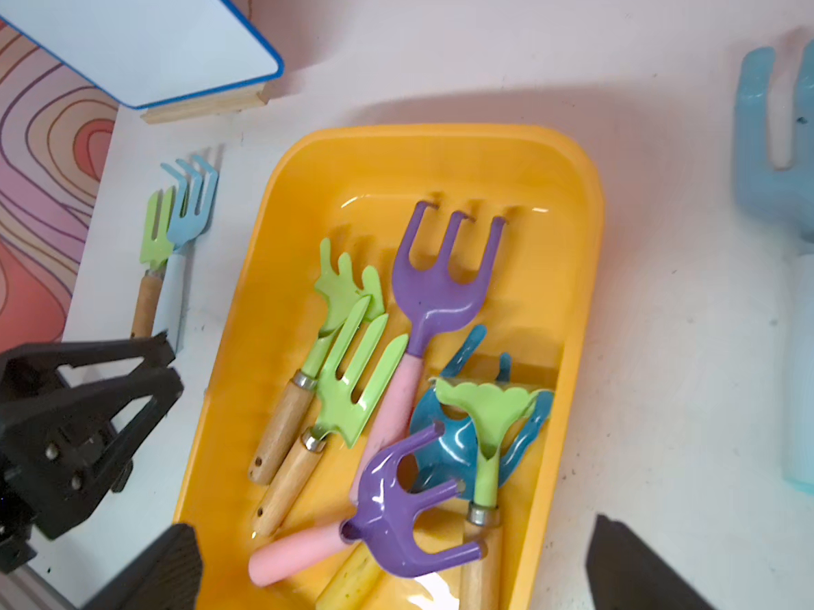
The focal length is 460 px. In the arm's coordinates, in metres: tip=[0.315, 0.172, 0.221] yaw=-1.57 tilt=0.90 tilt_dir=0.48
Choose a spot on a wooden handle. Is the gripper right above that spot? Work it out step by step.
Wooden handle: pixel (296, 396)
Where the gripper would land: (586, 481)
Offset right in the image ~ -0.212 m
Offset up in the image ~ 0.051 m
Image right, in the arm's axes = (cos(yaw), sin(yaw)) = (cos(-1.57), sin(-1.57)) = (0.001, -1.000)
Image up, in the arm's axes = (-sin(yaw), cos(yaw)) = (1.000, 0.001)
Move = offset right * image right + offset up * image up = -0.212 * (0.001, -1.000) + 0.051 * (1.000, 0.001) = (0.051, 0.212) m
New position = tip + move = (0.315, 0.172) + (0.051, 0.212) = (0.366, 0.384) m
Distance to move = sqrt(0.051**2 + 0.212**2) = 0.218 m
Lined up (within 0.02 m)? 0.218 >= 0.02, so no
